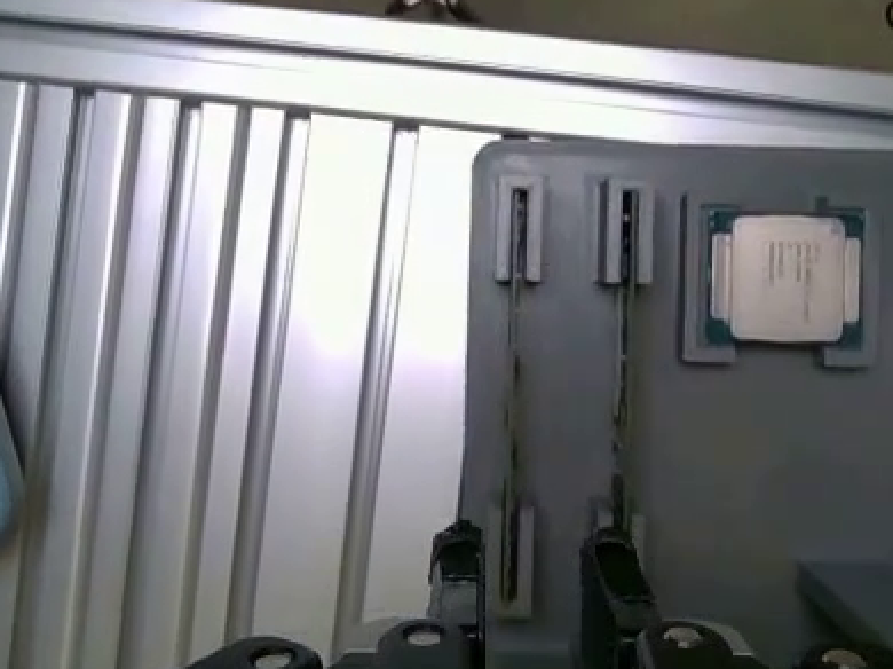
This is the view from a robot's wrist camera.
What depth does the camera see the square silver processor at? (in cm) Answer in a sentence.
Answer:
The distance between the lens and the square silver processor is 30.0 centimeters.
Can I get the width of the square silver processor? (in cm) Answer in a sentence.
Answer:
The square silver processor measures 4.9 centimeters across.
